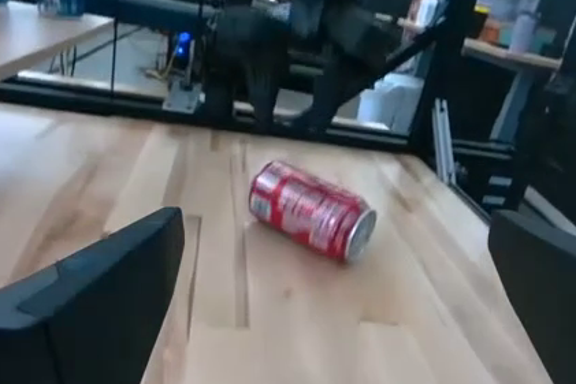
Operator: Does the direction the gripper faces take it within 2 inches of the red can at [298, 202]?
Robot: no
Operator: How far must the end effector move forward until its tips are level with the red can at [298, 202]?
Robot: approximately 0.297 meters
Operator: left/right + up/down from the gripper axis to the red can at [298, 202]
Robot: left by 0.011 meters, down by 0.141 meters
